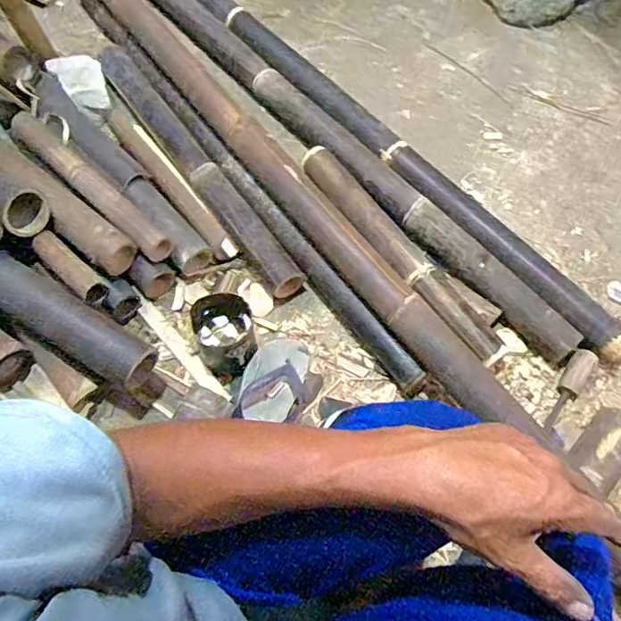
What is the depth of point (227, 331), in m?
0.826
